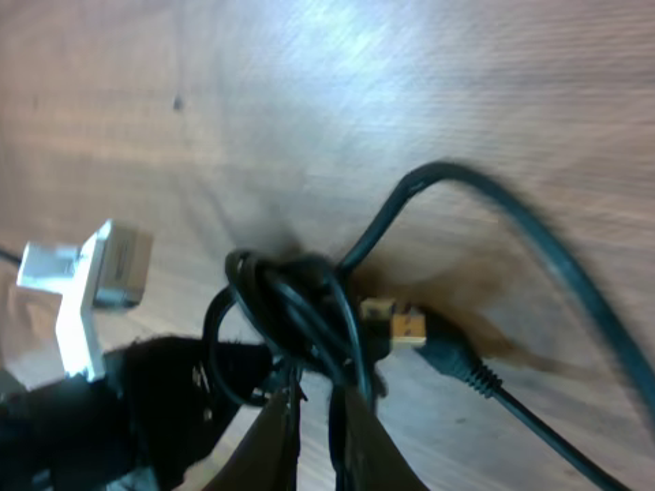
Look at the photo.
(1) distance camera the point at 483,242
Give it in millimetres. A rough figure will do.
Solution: It's roughly 188 mm from the lens.
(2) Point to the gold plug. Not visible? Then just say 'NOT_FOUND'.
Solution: 405,323
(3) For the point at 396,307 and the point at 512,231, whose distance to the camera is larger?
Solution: The point at 396,307 sits farther back.
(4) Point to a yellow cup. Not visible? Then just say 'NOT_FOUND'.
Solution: NOT_FOUND
